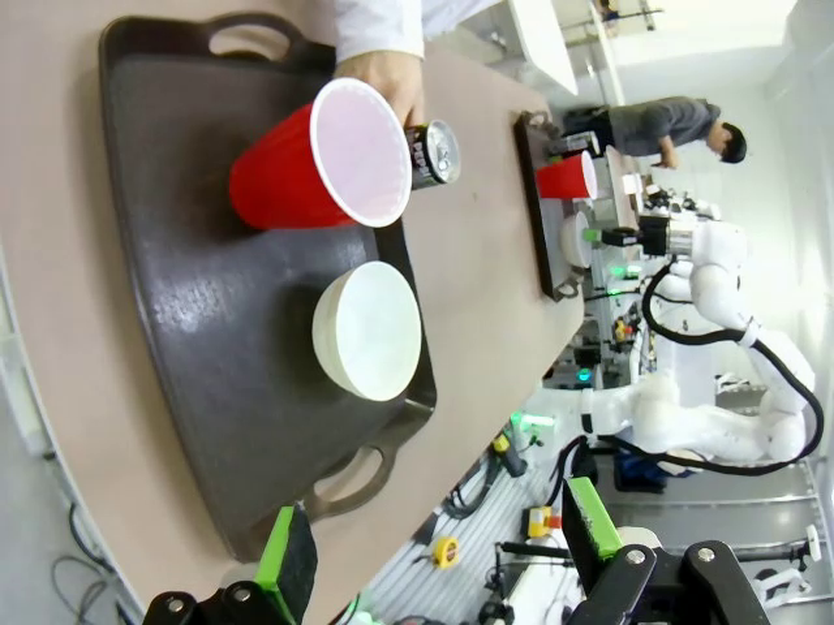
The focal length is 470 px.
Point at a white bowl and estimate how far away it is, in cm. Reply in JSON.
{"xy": [372, 330], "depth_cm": 38.0}
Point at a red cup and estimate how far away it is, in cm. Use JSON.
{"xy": [301, 162], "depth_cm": 25.0}
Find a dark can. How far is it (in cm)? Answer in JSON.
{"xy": [433, 152], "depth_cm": 38.0}
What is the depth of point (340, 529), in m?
0.40
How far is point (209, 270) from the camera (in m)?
0.30
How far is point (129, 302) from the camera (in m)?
0.25
